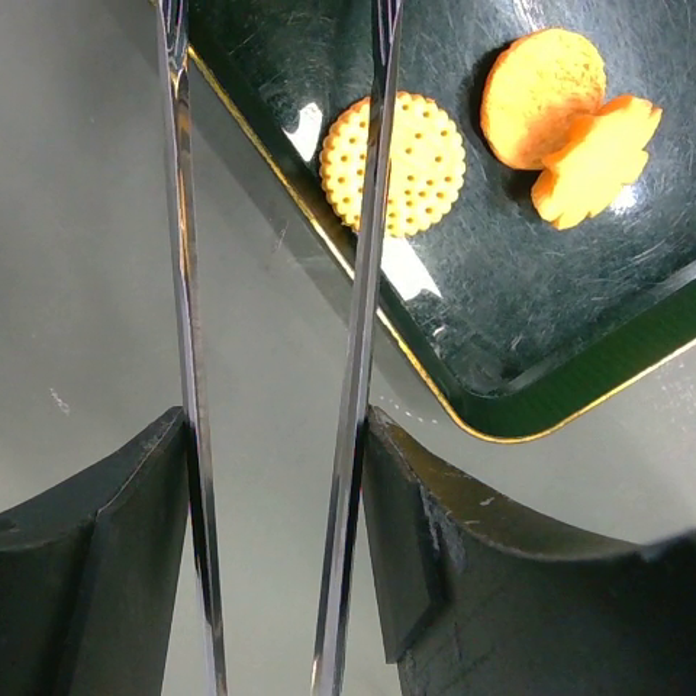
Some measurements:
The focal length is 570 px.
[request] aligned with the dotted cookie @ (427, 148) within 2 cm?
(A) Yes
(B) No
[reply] (B)
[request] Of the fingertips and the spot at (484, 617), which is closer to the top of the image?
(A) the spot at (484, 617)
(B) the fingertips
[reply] (B)
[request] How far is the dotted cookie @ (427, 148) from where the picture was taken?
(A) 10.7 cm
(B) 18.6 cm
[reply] (B)
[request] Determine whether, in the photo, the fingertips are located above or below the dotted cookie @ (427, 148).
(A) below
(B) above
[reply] (A)
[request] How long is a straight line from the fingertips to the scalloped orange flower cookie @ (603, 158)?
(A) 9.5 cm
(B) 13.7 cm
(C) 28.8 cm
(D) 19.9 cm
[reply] (B)
